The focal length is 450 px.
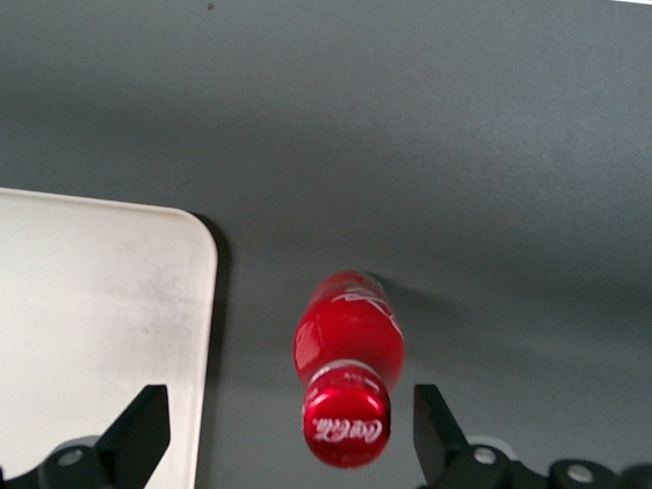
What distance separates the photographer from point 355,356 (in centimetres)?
16.4

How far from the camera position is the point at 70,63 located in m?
0.31

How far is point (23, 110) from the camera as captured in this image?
312 millimetres

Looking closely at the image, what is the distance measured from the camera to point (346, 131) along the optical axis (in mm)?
307

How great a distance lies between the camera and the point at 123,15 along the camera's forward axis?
1.004ft

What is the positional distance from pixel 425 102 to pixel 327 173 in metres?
0.08

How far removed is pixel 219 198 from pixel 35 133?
0.14 metres

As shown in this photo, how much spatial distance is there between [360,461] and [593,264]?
0.25 m

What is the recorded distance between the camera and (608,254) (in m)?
0.31

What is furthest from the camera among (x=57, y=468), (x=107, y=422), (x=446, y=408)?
(x=107, y=422)

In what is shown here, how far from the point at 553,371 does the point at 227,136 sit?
280 millimetres

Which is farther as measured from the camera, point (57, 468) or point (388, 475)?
point (388, 475)

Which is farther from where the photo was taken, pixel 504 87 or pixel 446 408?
pixel 504 87

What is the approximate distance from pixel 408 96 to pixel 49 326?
1.003 feet

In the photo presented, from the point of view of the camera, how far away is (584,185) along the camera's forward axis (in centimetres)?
30.6

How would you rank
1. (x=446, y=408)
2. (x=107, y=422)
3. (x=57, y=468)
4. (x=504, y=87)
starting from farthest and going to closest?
1. (x=107, y=422)
2. (x=504, y=87)
3. (x=446, y=408)
4. (x=57, y=468)

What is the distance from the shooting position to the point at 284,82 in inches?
12.05

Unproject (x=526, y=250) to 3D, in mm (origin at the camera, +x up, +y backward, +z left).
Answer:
(-4, -309, -137)

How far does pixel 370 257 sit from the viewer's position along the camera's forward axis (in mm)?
312

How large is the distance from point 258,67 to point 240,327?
0.598ft

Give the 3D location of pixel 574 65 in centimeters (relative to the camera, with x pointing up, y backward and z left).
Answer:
(12.0, -30.1, -16.7)

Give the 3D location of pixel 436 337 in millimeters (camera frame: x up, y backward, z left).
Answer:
(-65, -314, -77)

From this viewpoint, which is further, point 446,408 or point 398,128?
point 398,128
